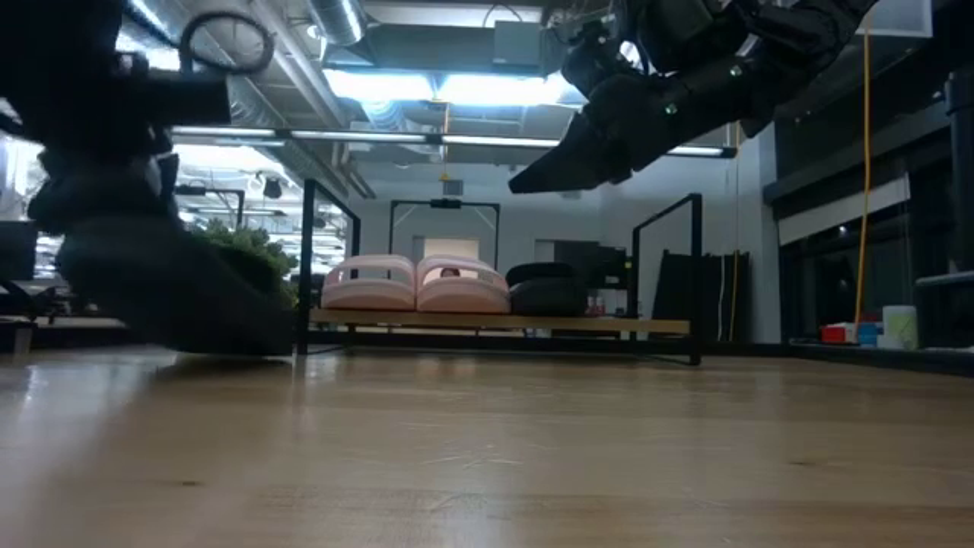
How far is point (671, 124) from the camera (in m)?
0.391
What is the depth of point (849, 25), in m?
0.379
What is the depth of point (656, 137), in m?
0.326
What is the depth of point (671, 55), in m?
0.415
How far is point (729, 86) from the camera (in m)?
0.388
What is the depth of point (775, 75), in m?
0.395
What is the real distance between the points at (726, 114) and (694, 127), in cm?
2.8
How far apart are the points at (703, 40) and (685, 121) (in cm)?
7.3
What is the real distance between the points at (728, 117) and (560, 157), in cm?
14.0
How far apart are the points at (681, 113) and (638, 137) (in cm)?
9.0
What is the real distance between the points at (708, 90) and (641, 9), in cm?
9.2
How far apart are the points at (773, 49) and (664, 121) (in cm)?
10.2
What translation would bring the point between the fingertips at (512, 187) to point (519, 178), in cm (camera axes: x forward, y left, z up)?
-0.9, -0.6, 0.6
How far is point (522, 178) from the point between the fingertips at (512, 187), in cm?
1.4
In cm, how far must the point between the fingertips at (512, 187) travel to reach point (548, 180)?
3.3
